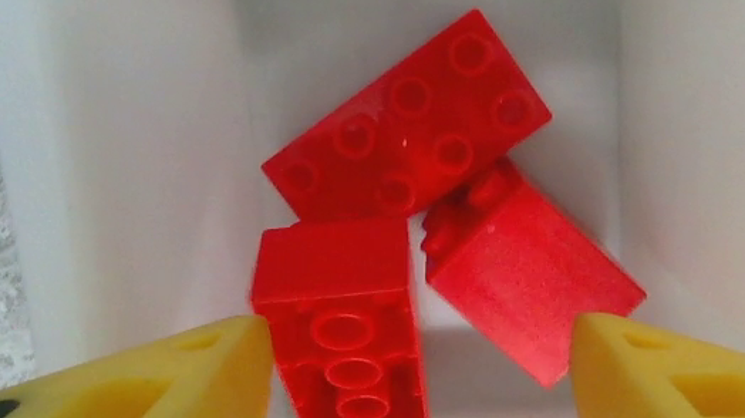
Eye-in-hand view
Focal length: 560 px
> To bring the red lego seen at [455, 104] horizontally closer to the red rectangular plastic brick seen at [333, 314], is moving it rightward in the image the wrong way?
Yes
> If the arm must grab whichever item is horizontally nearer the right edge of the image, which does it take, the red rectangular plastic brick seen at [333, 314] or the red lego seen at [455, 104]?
The red lego
